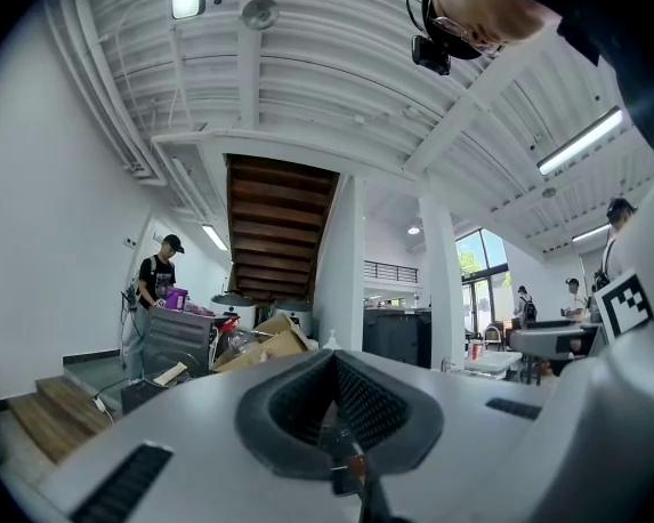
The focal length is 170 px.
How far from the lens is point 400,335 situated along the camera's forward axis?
1352 mm

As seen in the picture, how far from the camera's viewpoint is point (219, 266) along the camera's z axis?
4.31 m

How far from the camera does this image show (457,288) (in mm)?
1341

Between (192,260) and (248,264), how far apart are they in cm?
169.5

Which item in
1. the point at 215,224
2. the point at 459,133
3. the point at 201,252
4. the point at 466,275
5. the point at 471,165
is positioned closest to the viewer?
the point at 459,133

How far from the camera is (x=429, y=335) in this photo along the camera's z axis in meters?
1.50

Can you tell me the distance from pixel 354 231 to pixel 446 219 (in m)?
1.05

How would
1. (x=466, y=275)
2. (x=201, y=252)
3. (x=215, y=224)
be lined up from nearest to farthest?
(x=215, y=224) < (x=201, y=252) < (x=466, y=275)

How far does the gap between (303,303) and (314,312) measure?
836mm

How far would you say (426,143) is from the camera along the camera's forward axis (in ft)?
4.54

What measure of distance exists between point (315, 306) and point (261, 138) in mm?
2362

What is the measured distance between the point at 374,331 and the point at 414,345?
17.35 inches

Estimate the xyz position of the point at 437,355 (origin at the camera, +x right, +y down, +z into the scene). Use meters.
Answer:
(0.999, 0.847, 1.263)

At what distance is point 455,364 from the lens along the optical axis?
43.25 inches

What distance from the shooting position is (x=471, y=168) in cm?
154.5

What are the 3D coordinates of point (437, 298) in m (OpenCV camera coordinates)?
(1.041, 0.343, 1.425)

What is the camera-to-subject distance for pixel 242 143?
1.32 meters

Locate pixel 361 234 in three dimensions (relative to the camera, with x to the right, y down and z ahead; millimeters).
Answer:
(302, -239, 1498)

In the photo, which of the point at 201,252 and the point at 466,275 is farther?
the point at 466,275

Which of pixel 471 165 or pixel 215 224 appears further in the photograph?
pixel 215 224

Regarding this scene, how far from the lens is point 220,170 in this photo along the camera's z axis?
161.8cm

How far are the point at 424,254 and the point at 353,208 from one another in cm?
594.1
